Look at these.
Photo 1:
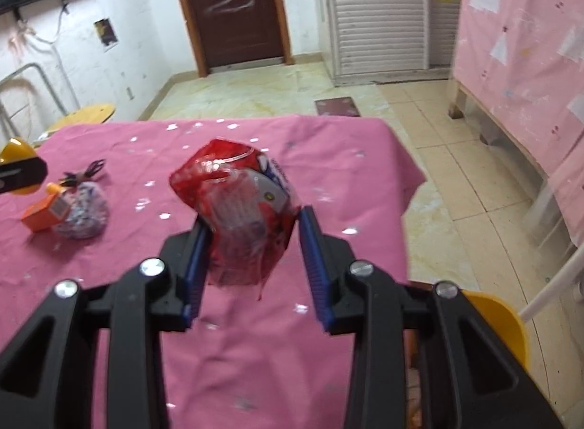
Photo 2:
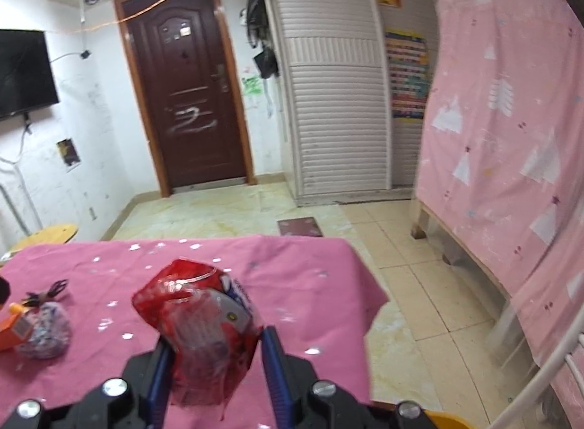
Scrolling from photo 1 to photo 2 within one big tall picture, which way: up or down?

up

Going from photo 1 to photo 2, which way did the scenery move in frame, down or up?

down

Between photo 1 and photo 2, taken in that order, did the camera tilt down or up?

up

